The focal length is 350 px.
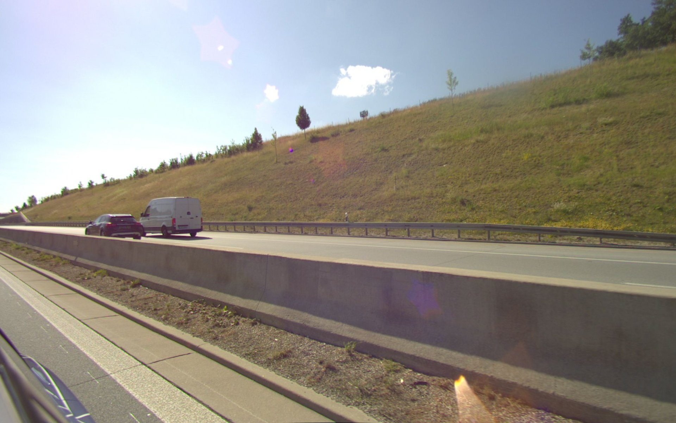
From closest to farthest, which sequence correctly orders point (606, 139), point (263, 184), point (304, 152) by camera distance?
point (606, 139)
point (263, 184)
point (304, 152)

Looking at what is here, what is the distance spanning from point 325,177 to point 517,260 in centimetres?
2805

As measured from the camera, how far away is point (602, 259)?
9308 millimetres

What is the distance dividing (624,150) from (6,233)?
37248 millimetres

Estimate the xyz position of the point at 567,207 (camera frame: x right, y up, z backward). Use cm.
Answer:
(1098, 12, -1643)

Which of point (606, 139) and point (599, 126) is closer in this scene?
point (606, 139)

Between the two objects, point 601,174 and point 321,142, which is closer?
point 601,174

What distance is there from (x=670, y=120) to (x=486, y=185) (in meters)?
11.6

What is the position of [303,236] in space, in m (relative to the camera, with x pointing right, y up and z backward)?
(-1.90, -1.62, -22.62)

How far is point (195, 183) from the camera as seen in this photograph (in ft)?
195

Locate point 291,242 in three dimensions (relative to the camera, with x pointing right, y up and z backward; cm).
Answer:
(-201, -153, -1701)

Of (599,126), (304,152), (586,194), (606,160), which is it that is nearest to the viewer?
(586,194)

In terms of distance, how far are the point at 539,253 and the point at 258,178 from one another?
4084 cm

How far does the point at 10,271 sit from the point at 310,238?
41.4 ft

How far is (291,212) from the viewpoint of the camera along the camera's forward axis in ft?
97.9

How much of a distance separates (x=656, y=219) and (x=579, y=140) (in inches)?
438

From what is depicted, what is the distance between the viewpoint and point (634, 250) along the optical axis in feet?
37.2

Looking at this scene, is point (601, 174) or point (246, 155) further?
point (246, 155)

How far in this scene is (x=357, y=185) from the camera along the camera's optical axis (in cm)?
2986

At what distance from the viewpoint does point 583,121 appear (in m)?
25.6

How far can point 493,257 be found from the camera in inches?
391

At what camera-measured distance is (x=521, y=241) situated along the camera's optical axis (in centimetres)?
1452

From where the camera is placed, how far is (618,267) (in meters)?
8.01
